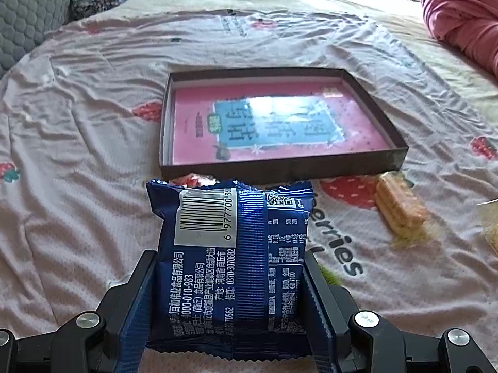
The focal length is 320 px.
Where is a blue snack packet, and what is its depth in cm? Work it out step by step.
Location: (231, 247)
Edge pixels: (156, 269), (301, 271)
Span in the image = √((301 - 156)² + (271 - 269)²) = 145 px
Physical span ≈ 5.0 cm
Distance = focal length · physical span / span in the image = 320 · 5.0 / 145 = 11.0 cm
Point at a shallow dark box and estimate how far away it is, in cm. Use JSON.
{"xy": [268, 170], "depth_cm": 34.7}
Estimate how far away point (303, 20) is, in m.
0.810
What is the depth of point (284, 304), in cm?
10.0
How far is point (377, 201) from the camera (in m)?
0.323
